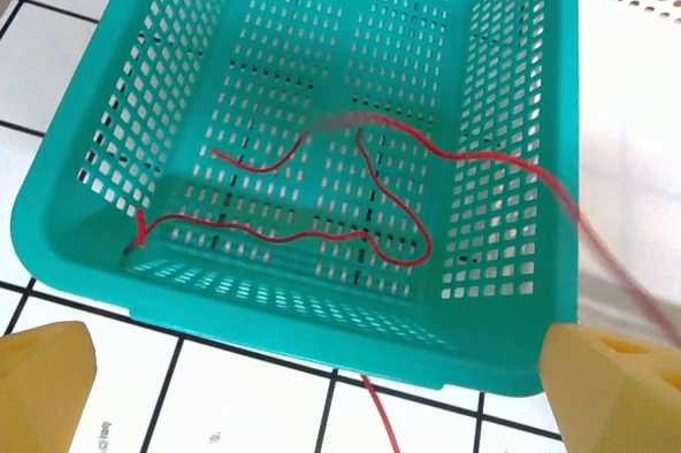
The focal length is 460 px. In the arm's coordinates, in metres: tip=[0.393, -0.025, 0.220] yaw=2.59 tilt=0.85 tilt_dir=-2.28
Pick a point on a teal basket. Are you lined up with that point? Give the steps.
Teal basket: pixel (135, 114)
Where the gripper would land if it went straight down: (270, 350)
Error right in the image ≈ -0.079 m
Error up in the image ≈ 0.126 m
Image right, in the arm's axes = (cos(yaw), sin(yaw)) = (cos(2.59), sin(2.59)) = (-0.852, 0.524)
Image up, in the arm's axes = (-sin(yaw), cos(yaw)) = (-0.524, -0.852)
Move = error right × image right + error up × image up = -0.079 × (-0.852, 0.524) + 0.126 × (-0.524, -0.852) = (0.001, -0.149) m
Goal = tip + move = (0.393, -0.025) + (0.001, -0.149) = (0.394, -0.174) m
Distance to move = √(0.001² + (-0.149)²) = 0.149 m
Lined up (within 0.02 m)? 0.149 ≥ 0.02, so no
